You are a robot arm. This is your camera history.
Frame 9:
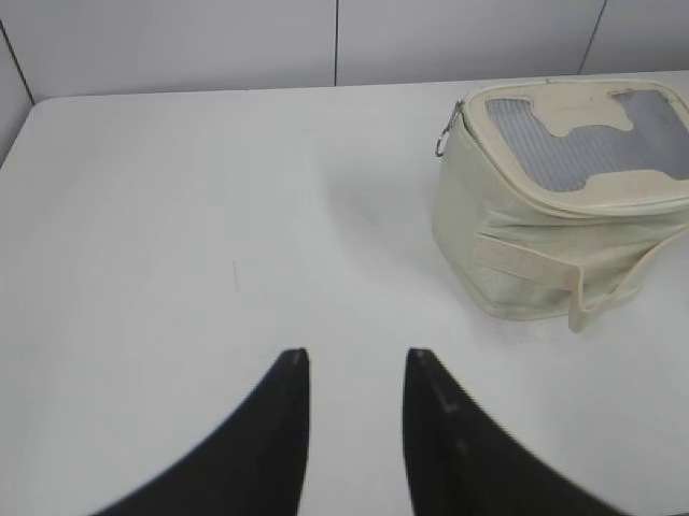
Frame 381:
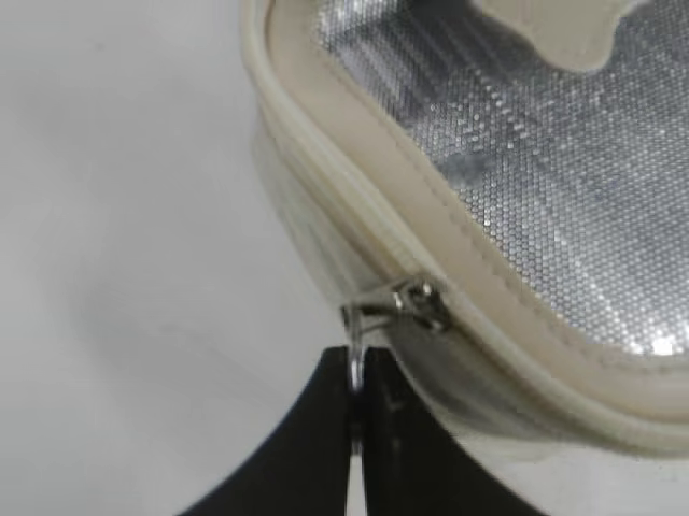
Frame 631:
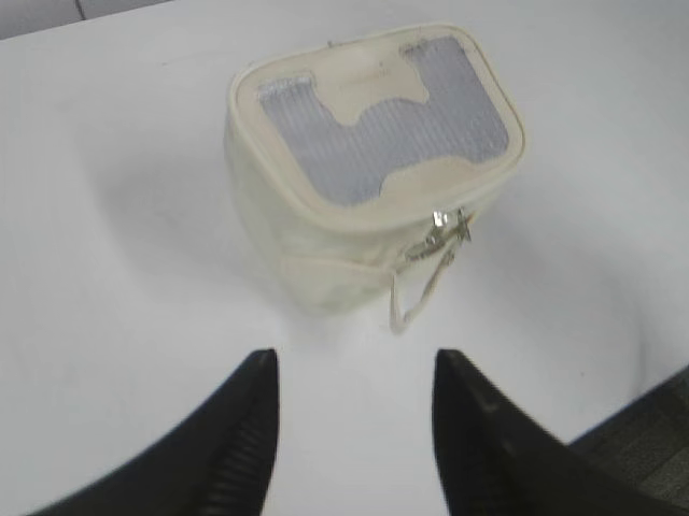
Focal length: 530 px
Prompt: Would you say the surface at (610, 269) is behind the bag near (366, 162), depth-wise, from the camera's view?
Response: Yes

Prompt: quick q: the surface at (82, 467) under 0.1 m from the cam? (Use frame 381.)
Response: No

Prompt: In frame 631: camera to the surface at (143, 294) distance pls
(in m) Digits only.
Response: 0.423

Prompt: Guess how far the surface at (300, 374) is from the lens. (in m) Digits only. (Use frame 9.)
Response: 0.103

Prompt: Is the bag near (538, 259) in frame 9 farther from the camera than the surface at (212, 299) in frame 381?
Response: Yes

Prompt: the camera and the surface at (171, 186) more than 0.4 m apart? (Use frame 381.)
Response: No

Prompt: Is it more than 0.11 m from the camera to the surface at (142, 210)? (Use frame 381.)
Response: Yes

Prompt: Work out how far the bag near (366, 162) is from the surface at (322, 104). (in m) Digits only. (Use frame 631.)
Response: 0.052

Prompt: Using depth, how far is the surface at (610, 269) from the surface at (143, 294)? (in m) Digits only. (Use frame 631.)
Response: 0.399

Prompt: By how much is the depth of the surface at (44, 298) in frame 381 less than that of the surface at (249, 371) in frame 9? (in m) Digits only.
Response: 0.154

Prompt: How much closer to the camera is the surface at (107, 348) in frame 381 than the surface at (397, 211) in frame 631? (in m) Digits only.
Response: 0.070

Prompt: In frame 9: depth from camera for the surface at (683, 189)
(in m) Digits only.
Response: 0.361

